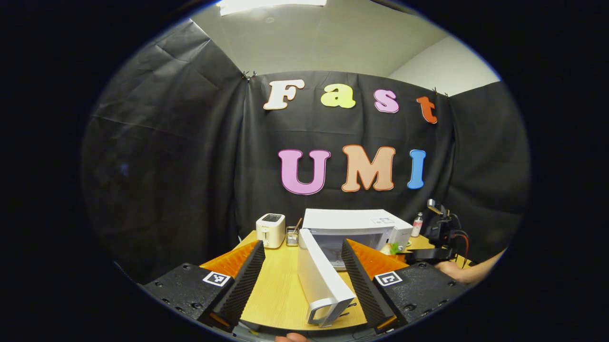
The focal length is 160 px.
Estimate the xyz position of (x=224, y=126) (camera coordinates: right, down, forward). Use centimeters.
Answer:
(-46.2, -31.1, 74.7)

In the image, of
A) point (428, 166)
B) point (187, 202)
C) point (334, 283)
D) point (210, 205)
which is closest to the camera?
point (334, 283)

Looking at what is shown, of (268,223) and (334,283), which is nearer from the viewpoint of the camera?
(334,283)

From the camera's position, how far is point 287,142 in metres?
0.88

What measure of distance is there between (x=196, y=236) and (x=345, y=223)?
636 millimetres

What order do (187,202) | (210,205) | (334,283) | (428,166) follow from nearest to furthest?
(334,283) → (187,202) → (210,205) → (428,166)

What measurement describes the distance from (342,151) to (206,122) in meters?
0.76

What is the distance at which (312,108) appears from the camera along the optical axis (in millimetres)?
877

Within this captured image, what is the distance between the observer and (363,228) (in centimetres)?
43.3

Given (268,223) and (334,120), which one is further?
(334,120)

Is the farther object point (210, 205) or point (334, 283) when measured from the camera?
point (210, 205)

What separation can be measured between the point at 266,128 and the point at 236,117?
0.719 feet

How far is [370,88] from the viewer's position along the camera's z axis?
84.2 centimetres

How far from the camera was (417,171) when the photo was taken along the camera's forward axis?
79.1 centimetres

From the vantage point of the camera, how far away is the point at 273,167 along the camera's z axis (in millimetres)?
877

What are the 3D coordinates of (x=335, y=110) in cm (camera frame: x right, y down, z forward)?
(19.3, -45.6, 86.8)

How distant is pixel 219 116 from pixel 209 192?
46.3 centimetres

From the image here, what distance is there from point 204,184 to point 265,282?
1.803 ft

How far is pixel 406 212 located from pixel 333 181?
0.55m

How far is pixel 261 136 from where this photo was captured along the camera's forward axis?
0.88 metres

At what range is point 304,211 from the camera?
33.79 inches

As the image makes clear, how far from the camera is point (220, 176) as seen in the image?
0.74 meters

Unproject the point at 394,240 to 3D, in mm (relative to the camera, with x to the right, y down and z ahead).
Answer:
(303, 253, 405)
